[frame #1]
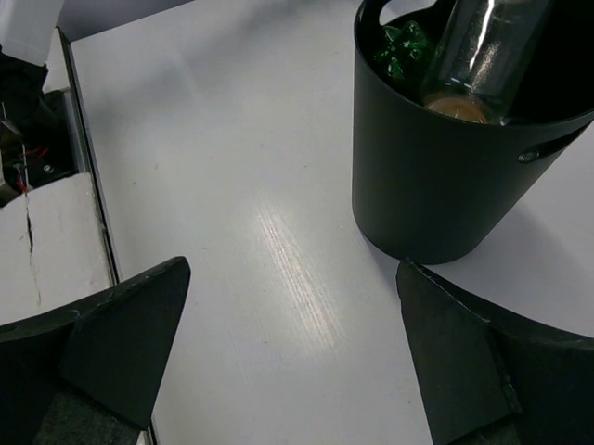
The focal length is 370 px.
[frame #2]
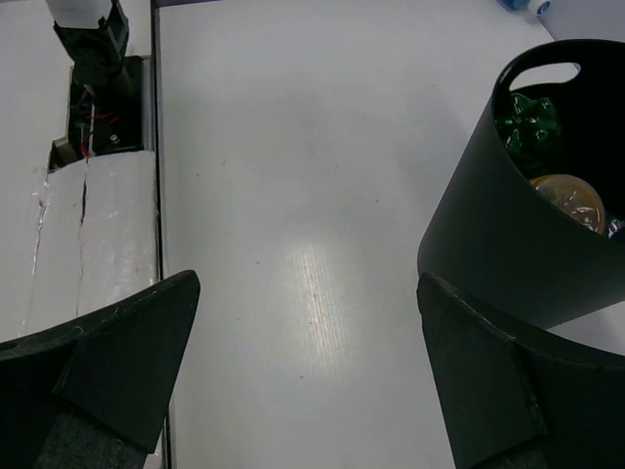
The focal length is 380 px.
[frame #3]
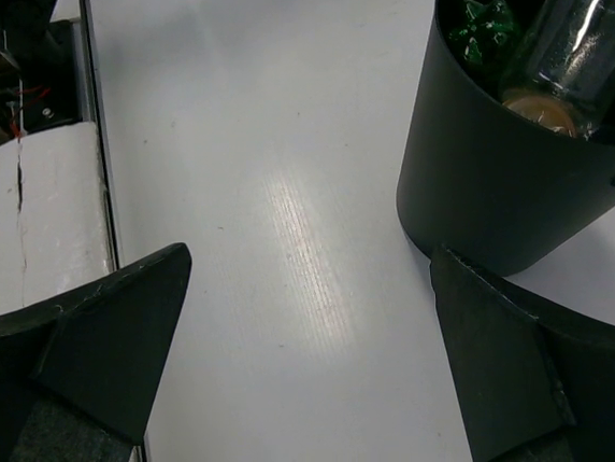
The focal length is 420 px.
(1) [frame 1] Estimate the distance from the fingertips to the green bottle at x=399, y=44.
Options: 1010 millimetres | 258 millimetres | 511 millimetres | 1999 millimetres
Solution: 258 millimetres
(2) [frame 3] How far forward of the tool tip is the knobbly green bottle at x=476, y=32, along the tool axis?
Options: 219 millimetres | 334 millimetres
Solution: 219 millimetres
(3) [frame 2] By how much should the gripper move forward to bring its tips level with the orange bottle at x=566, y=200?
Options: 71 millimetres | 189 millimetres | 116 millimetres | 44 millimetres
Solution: 116 millimetres
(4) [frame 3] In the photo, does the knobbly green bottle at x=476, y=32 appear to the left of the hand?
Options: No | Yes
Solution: No
